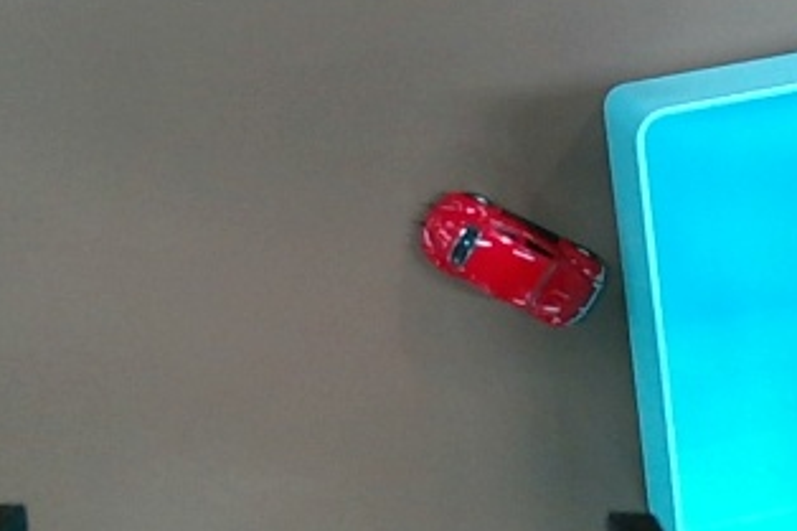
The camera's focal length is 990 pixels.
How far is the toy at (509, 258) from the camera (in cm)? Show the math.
Actual span ≈ 10.8 cm
Endpoints: (426, 218), (592, 299)
Span in pixels = sqrt((592 - 426)^2 + (299 - 218)^2) = 185 px
Depth = focal length * actual span / span in pixels = 990 * 10.8 / 185 = 57.8 cm
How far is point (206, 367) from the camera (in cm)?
59.0
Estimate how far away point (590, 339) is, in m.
0.598
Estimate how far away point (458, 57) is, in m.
0.545
